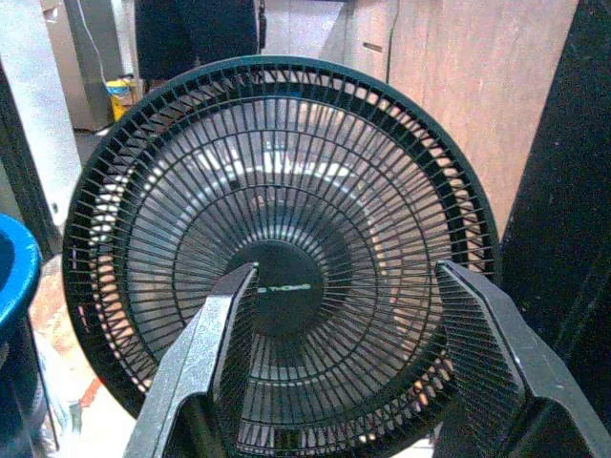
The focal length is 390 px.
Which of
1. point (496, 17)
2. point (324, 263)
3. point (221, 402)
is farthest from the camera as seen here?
point (496, 17)

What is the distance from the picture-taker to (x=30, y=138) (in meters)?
1.021

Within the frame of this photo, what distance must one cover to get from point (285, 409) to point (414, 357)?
11.7 cm

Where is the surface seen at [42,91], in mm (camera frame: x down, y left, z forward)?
(-365, 714, 1060)

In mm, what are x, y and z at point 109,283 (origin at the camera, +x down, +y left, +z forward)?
(47, 158, 315)

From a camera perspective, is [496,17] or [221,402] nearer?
[221,402]

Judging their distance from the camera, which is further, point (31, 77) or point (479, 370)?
point (31, 77)

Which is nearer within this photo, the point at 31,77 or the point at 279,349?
the point at 279,349

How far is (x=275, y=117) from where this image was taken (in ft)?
0.969

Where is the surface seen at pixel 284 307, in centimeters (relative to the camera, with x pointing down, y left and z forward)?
(6.5, 1.6, 31.1)

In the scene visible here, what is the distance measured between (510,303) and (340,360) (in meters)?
0.261

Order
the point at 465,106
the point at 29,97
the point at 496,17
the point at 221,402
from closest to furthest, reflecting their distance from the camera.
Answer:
the point at 221,402
the point at 496,17
the point at 465,106
the point at 29,97

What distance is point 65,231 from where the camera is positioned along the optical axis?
0.981 ft

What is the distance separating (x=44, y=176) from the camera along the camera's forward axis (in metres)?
1.074

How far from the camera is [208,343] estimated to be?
0.254 feet

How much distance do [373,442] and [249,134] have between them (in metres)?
0.270

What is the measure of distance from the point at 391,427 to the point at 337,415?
0.046 meters

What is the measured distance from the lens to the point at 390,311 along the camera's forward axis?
1.042 feet

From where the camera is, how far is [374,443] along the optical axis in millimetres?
324

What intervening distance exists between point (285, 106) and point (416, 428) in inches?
10.92

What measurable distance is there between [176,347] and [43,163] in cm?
122.3

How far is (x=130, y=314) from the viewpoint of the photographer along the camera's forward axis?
1.044 feet

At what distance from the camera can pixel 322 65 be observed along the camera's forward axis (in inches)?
10.99
